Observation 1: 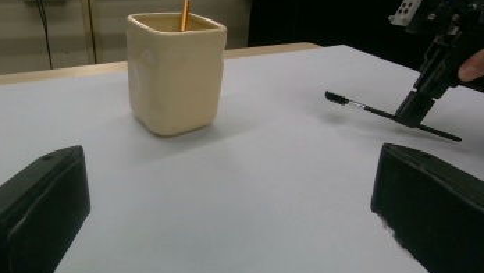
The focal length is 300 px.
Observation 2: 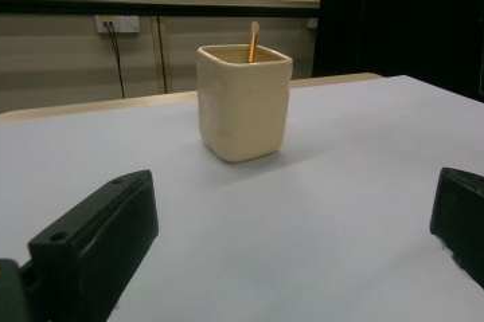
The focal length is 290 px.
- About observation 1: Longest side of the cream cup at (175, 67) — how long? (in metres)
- 0.136 meters.
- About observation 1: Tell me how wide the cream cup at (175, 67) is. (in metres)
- 0.096 meters.
